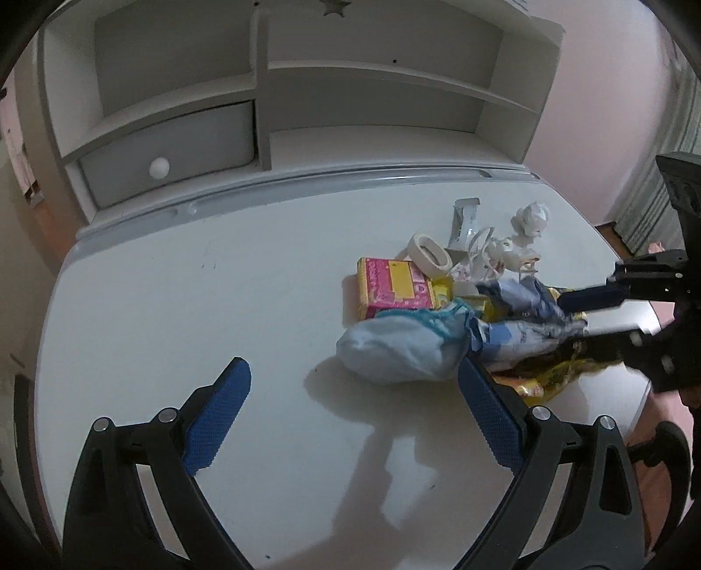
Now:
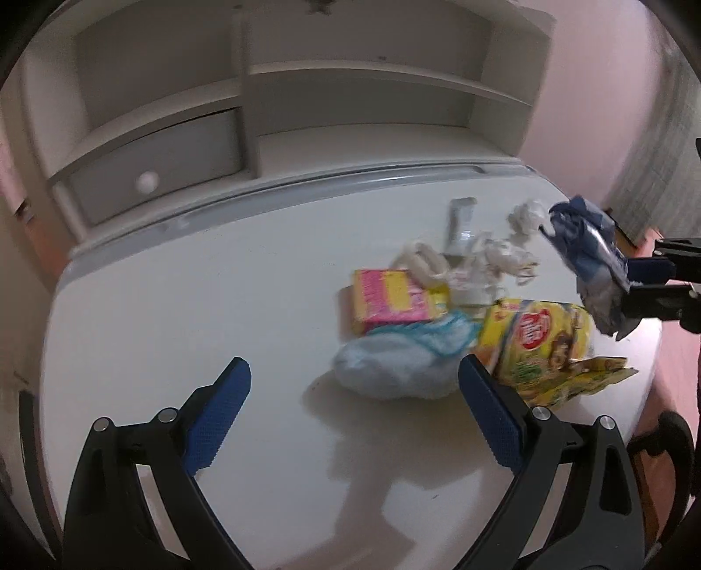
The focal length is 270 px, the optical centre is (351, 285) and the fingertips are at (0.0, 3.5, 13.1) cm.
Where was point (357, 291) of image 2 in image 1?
[363, 278]
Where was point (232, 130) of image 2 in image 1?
[247, 122]
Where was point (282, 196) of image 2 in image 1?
[292, 188]
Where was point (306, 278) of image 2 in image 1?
[313, 264]
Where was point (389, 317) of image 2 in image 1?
[394, 303]
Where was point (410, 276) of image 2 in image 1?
[414, 267]
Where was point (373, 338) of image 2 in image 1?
[380, 320]
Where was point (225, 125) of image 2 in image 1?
[240, 117]
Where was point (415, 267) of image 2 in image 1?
[419, 259]
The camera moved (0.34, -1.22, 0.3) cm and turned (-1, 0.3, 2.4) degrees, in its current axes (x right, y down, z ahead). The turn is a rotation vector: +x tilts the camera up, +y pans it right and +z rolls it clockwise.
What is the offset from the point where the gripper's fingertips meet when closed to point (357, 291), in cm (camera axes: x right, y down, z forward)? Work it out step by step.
In image 1: (363, 278)
Lens distortion: small
Without the rotation = (363, 278) rotated by (1, -0.3, -2.4) degrees = (361, 273)
Disparity in y = 273 - 291 = -18 px
Pixels from centre = 273 - 285 = -12 px
Depth = (focal length × move down - pixels from centre × move ahead) / disparity = (270 × (-1.22) - (-12) × 0.3) / (-18) = (-329.4 - (-3.6)) / (-18) = -325.8 / (-18) = 18.1 cm
Right of the camera = (x - centre x) × depth / focal length = (357 - 351) × 18.1 / 270 = 0.4 cm
Down from the camera = (y - centre y) × depth / focal length = (291 - 285) × 18.1 / 270 = 0.4 cm
From the fingertips = (right, down, depth) - fingertips = (0.4, 0.4, 18.1) - (0.0, 3.5, 13.1) = (0.4, -3.1, 5.0) cm
Between the fingers? no
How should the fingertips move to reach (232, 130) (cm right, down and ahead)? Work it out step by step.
In image 1: (247, 122)
Lens distortion: too large to triangulate
Depth by eye ≈ 23.6 cm
Right of the camera ≈ -12.8 cm
Down from the camera ≈ -16.7 cm
From the fingertips = (right, down, depth) - fingertips = (-12.8, -16.7, 23.6) - (0.0, 3.5, 13.1) = (-12.8, -20.2, 10.5) cm
Between the fingers? no
